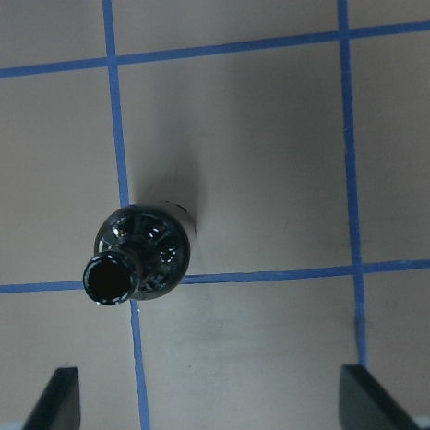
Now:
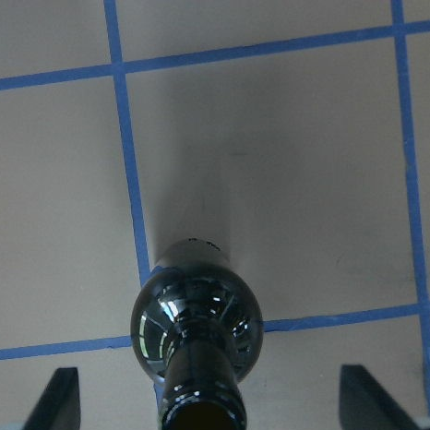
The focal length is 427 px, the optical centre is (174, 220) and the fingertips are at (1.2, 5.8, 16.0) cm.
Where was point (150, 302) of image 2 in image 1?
[107, 230]
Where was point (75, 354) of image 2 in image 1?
[69, 292]
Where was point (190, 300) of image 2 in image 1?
[135, 228]
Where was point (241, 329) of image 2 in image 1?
[170, 254]
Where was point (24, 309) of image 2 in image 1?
[32, 253]
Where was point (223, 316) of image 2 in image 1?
[158, 241]
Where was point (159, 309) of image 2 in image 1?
[113, 233]
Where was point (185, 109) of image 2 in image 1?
[164, 96]
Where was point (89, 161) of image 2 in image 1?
[86, 135]
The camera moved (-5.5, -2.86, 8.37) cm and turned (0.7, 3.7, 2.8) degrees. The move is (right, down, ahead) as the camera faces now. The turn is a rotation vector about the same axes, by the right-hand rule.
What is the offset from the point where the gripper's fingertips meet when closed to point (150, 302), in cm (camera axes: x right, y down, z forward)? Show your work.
Same point in image 1: (107, 230)
Lens distortion: small
With the camera's turn undone = (107, 230) rotated by (-0.7, -3.7, -2.8) degrees = (79, 239)
Disparity in x = 79 − 150 = -71 px
Pixels from centre = 79 − 174 = -95 px
Depth = (focal length × move right − pixels from centre × move ahead) ÷ disparity = (427 × (-5.5) − (-95) × 8.37) ÷ (-71) = (-2348.5 − (-795.15)) ÷ (-71) = -1553.35 ÷ (-71) = 21.9 cm
Right of the camera = (x − centre x) × depth ÷ focal length = (150 − 174) × 21.9 ÷ 427 = -1.2 cm
Down from the camera = (y − centre y) × depth ÷ focal length = (302 − 220) × 21.9 ÷ 427 = 4.2 cm
From the fingertips = (right, down, depth) − fingertips = (-1.2, 4.2, 21.9) − (1.2, 5.8, 16.0) = (-2.4, -1.6, 5.9) cm
Between the fingers? no
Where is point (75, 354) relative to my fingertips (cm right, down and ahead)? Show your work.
Same point in image 1: (69, 292)
Lens distortion: small
With the camera's turn undone = (69, 292) rotated by (-0.7, -3.7, -2.8) degrees = (43, 305)
Disparity in y = 305 − 354 = -49 px
Pixels from centre = 305 − 220 = 85 px
Depth = (focal length × move down − pixels from centre × move ahead) ÷ disparity = (427 × (-2.86) − 85 × 8.37) ÷ (-49) = (-1221.22 − 711.45) ÷ (-49) = -1932.67 ÷ (-49) = 39.4 cm
Right of the camera = (x − centre x) × depth ÷ focal length = (75 − 174) × 39.4 ÷ 427 = -9.1 cm
Down from the camera = (y − centre y) × depth ÷ focal length = (354 − 220) × 39.4 ÷ 427 = 12.4 cm
From the fingertips = (right, down, depth) − fingertips = (-9.1, 12.4, 39.4) − (1.2, 5.8, 16.0) = (-10.3, 6.6, 23.4) cm
Between the fingers? no
